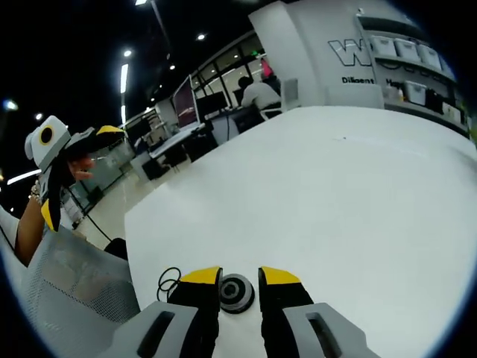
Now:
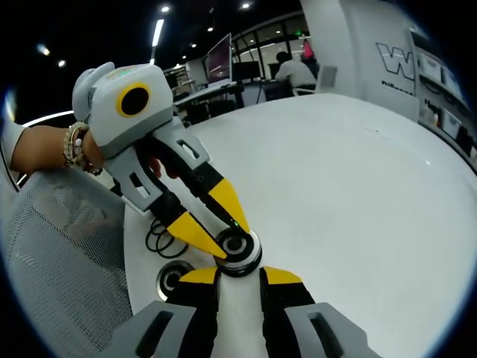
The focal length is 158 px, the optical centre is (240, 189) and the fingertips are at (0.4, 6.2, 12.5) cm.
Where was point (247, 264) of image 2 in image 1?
[242, 306]
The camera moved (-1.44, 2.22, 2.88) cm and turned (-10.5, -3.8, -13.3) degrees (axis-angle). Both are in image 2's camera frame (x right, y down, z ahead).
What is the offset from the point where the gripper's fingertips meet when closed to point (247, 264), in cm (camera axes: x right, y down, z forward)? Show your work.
Match in image 1: (242, 306)
Lens distortion: too large to triangulate
Estimated depth ≈ 11.4 cm
Right of the camera ≈ 0.5 cm
Down from the camera ≈ 5.9 cm
Offset = (right, down, depth) − fingertips = (0.5, 5.9, 11.4) − (0.4, 6.2, 12.5) = (0.1, -0.3, -1.1) cm
Is that point where the fingertips would close? yes
